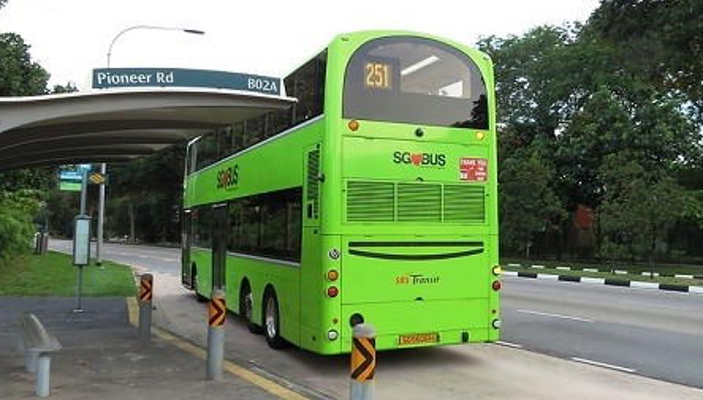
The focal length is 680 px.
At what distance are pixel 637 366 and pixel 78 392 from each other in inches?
269

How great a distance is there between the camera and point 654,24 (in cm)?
1471

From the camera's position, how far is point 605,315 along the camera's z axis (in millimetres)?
13824

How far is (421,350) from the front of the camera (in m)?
9.90

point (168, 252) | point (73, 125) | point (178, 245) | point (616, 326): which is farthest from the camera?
point (178, 245)

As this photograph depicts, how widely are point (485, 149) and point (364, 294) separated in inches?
95.4

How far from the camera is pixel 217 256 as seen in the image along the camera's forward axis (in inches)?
521

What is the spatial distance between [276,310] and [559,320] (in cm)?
621

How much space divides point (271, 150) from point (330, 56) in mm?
2310

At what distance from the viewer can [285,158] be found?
9.25 m

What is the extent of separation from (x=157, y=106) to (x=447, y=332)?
462 centimetres

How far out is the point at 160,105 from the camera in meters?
5.65

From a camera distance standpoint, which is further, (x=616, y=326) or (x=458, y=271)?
(x=616, y=326)

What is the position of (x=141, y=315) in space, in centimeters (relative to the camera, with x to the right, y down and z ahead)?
(-310, 172, 1017)

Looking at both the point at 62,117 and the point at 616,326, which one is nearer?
the point at 62,117

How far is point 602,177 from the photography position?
30.8 m

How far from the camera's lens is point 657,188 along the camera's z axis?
25654 mm

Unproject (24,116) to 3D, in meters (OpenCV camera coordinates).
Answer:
(-2.48, -0.63, 5.33)

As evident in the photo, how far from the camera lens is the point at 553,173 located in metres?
33.5

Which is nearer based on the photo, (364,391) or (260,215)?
(364,391)

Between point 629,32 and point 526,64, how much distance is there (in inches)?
927

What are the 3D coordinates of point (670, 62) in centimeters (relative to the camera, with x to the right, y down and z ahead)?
(802, -346, 1669)

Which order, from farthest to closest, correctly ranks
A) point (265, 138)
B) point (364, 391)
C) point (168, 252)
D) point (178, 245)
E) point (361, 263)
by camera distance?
point (178, 245), point (168, 252), point (265, 138), point (361, 263), point (364, 391)
